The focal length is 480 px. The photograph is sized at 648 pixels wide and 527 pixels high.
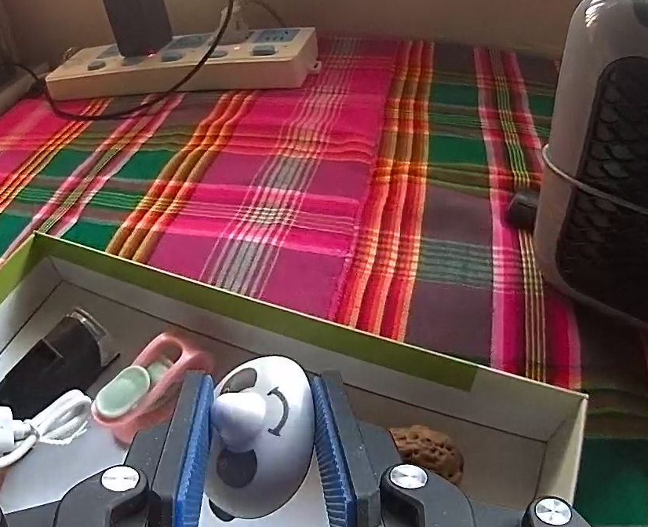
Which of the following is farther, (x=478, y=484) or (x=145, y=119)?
(x=145, y=119)

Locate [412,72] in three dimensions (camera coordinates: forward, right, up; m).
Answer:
(0.364, 0.074, 0.152)

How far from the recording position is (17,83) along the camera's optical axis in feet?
1.514

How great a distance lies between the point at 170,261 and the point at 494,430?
0.544 ft

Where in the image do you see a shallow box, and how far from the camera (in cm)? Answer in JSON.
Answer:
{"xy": [260, 323], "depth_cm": 17.1}

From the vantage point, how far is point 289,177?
0.271 meters

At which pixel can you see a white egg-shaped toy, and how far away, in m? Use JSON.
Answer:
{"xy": [260, 435], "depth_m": 0.108}

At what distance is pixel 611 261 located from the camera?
0.535 ft

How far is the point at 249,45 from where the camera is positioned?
0.365 metres

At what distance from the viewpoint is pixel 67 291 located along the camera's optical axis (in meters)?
0.217

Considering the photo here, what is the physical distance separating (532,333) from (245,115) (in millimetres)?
242

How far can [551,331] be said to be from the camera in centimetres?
18.8

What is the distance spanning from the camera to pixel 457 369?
0.145 metres

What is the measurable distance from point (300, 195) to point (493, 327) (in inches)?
4.89

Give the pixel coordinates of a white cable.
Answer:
(41, 420)

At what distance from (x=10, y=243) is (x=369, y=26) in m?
0.357

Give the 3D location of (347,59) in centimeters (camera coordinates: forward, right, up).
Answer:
(38.8, 2.3, 17.4)

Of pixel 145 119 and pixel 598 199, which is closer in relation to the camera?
pixel 598 199

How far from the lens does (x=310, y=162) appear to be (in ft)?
0.917

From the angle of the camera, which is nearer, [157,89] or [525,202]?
[525,202]
